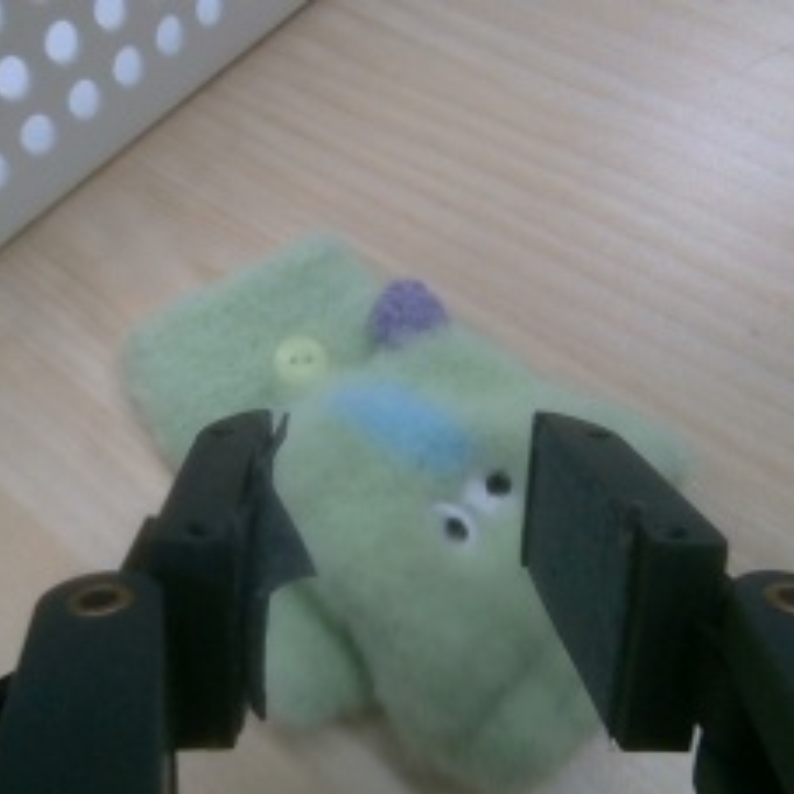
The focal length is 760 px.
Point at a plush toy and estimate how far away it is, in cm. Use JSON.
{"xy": [410, 634], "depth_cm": 11.9}
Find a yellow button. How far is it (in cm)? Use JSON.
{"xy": [299, 355], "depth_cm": 15.9}
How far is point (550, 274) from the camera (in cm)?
18.3
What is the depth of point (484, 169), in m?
0.199
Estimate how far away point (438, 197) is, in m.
0.196
